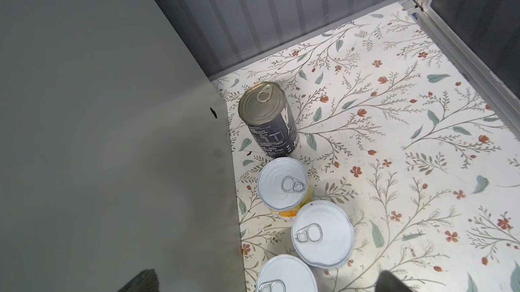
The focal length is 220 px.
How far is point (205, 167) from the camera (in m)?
0.322
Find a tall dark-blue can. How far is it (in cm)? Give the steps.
Position in the image: (265, 114)
Edge pixels: (250, 87), (292, 151)
Apparent size = sqrt((292 - 250)^2 + (151 - 87)^2) = 77 px
Physical size: about 12.1 cm
Distance = focal length * physical size / apparent size = 220 * 12.1 / 77 = 34.6 cm
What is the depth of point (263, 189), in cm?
32.3
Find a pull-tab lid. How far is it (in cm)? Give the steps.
Position in the image: (322, 232)
Edge pixels: (293, 223), (353, 246)
Apparent size = sqrt((353 - 293)^2 + (246 - 223)^2) = 64 px
Physical size: about 7.4 cm
Distance = focal length * physical size / apparent size = 220 * 7.4 / 64 = 25.4 cm
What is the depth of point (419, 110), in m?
0.361
